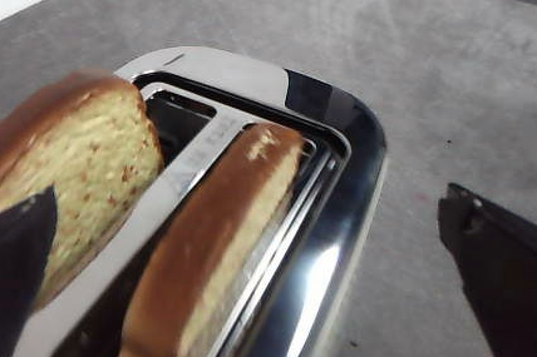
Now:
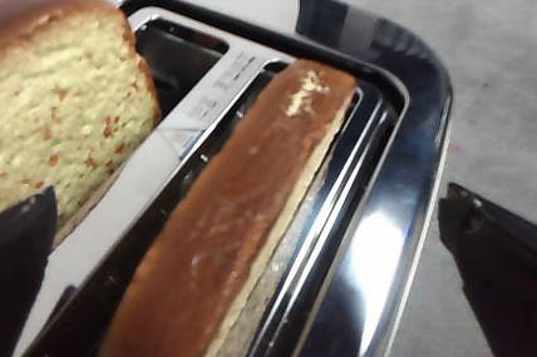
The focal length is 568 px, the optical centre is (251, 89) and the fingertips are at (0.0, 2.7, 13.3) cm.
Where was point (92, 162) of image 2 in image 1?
[113, 200]
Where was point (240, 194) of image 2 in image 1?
[216, 209]
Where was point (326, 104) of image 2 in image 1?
[276, 152]
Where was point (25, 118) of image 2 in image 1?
[71, 166]
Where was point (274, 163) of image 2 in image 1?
[239, 190]
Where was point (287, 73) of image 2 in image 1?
[252, 130]
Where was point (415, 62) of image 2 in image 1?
[358, 121]
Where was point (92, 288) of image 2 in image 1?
[113, 291]
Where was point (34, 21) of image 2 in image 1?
[80, 98]
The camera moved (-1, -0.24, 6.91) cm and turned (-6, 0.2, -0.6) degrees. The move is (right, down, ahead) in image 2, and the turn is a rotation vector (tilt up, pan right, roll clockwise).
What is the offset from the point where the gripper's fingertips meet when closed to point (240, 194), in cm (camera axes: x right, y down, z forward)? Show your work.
In image 1: (216, 209)
Lens distortion: small
Without the rotation = (216, 209) rotated by (6, -0.2, 0.6) degrees = (214, 148)
Shift in y = 148 - 194 = -46 px
Pixels from centre = 148 - 89 = 59 px
Depth = (focal length × move down - pixels from centre × move ahead) / shift = (568 × (-0.24) - 59 × 6.91) / (-46) = (-136.32 - 407.69) / (-46) = -544.01 / (-46) = 11.8 cm
Right of the camera = (x - centre x) × depth / focal length = (240 - 251) × 11.8 / 568 = -0.2 cm
Down from the camera = (y - centre y) × depth / focal length = (194 - 89) × 11.8 / 568 = 2.2 cm
From the fingertips = (right, down, depth) - fingertips = (-0.2, 2.2, 11.8) - (0.0, 2.7, 13.3) = (-0.2, -0.5, -1.5) cm
Between the fingers? yes
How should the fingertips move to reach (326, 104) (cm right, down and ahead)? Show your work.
In image 1: (276, 152)
Lens distortion: small
Without the rotation = (276, 152) rotated by (6, -0.2, 0.6) degrees = (274, 93)
Shift in x = 274 - 326 = -52 px
Pixels from centre = 274 - 251 = 23 px
Depth = (focal length × move right - pixels from centre × move ahead) / shift = (568 × (-1) - 23 × 6.91) / (-52) = (-568 - 158.93) / (-52) = -726.93 / (-52) = 14.0 cm
Right of the camera = (x - centre x) × depth / focal length = (326 - 251) × 14.0 / 568 = 1.8 cm
Down from the camera = (y - centre y) × depth / focal length = (104 - 89) × 14.0 / 568 = 0.4 cm
From the fingertips = (right, down, depth) - fingertips = (1.8, 0.4, 14.0) - (0.0, 2.7, 13.3) = (1.8, -2.3, 0.7) cm
Between the fingers? no
